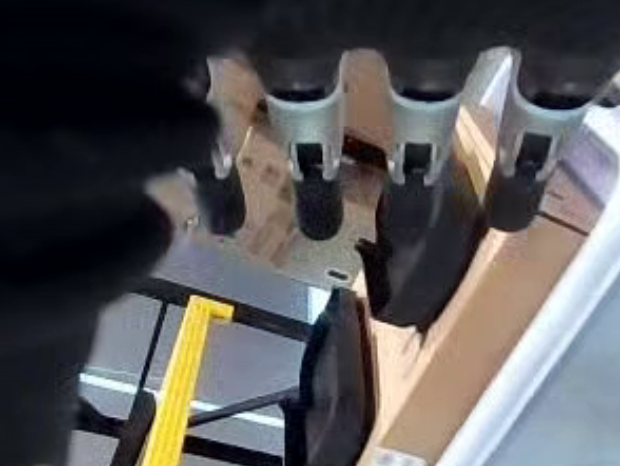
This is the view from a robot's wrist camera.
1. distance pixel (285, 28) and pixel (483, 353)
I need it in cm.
43.3 cm.
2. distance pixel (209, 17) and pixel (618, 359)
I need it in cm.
50.0 cm.
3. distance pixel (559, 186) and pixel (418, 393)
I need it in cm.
19.3 cm.
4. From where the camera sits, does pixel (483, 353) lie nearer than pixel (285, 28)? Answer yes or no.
No.
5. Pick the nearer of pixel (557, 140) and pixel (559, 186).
Pixel (557, 140).
